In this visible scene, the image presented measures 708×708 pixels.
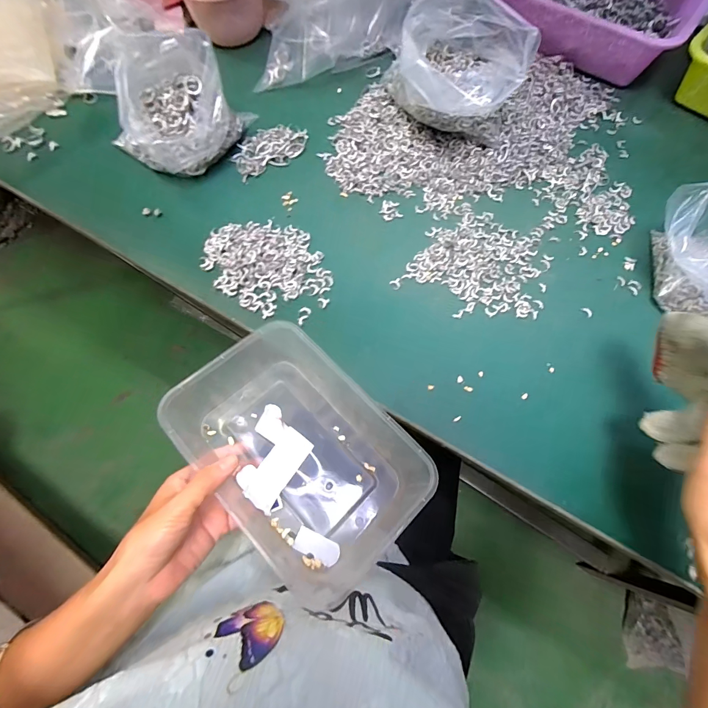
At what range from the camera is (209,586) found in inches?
12.33

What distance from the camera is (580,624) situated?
2.964 ft

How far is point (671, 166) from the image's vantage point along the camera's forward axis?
508 millimetres

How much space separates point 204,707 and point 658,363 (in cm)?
41.1

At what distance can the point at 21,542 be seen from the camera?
2.821 feet

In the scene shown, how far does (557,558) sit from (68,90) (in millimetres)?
1407

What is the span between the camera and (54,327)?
128.8 cm

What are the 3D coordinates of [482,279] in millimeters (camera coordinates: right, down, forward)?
(158, -92, 444)

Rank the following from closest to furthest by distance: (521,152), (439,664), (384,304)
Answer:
(439,664), (384,304), (521,152)

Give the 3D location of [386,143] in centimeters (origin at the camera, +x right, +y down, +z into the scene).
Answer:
(4.6, -30.2, 51.7)

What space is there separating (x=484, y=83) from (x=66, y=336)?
4.831 feet

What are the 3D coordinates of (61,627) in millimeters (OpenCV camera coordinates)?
(-196, 184, 243)

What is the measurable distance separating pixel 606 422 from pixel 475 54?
48.6cm

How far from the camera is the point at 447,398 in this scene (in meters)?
0.39

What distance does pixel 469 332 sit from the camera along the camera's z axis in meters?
0.42

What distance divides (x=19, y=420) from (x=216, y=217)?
1.16 m

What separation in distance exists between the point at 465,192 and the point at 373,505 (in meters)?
0.42

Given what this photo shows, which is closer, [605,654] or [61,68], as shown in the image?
[61,68]

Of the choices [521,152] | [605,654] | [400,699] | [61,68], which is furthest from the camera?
[605,654]

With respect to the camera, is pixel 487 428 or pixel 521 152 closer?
pixel 487 428

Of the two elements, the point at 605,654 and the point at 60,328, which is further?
the point at 60,328

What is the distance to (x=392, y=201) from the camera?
19.36 inches

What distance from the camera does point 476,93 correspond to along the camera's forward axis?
1.494 feet
